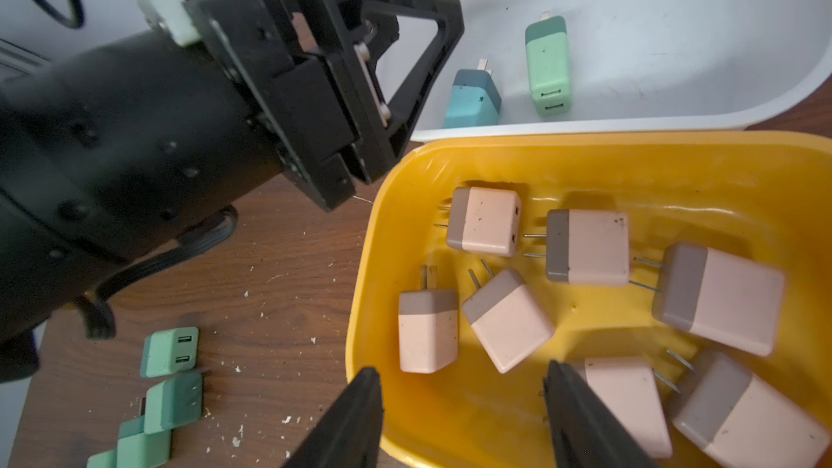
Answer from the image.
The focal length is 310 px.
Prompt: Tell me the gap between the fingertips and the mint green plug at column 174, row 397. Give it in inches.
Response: 14.2in.

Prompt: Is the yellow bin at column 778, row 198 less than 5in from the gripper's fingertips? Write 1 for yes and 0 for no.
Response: 0

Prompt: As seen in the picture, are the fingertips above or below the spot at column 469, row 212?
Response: Below.

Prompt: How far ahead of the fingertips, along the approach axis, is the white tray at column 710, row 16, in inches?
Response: 6.8in.

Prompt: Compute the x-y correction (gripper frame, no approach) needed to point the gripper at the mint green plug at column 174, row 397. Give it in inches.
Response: Left: 10.6in, down: 7.9in.

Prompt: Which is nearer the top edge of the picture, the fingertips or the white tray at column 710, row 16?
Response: The white tray at column 710, row 16.

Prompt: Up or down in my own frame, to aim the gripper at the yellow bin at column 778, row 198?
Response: Up.

